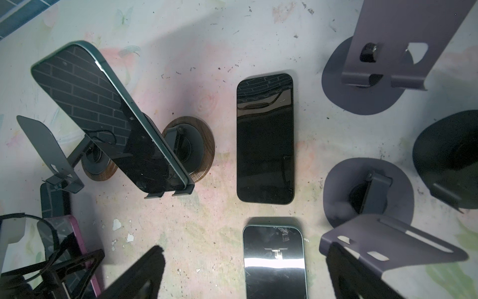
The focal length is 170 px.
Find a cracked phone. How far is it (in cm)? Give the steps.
Location: (274, 262)
Edge pixels: (244, 263), (304, 261)
Span in pixels = √((304 − 244)² + (263 − 261)²) = 60 px
Real span ≈ 7.1 cm
Depth = focal length × real span / span in pixels = 170 × 7.1 / 60 = 20.1 cm
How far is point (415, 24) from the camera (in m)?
0.11
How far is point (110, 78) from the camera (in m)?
0.13
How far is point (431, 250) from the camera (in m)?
0.11
